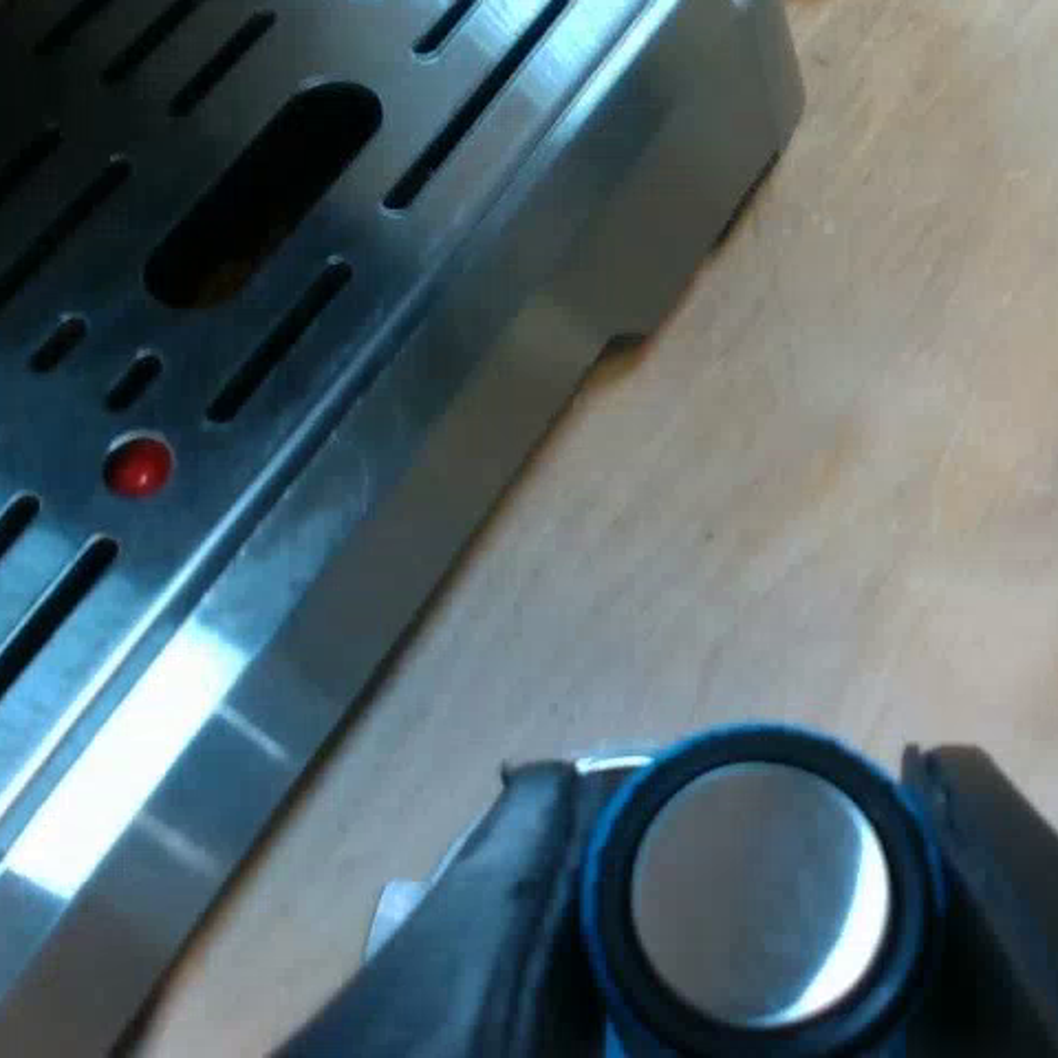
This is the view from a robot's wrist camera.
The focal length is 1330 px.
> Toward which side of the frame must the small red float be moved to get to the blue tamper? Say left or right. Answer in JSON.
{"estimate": "right"}
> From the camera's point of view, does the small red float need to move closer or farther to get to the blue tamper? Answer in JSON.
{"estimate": "closer"}
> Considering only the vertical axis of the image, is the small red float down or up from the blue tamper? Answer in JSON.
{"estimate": "up"}
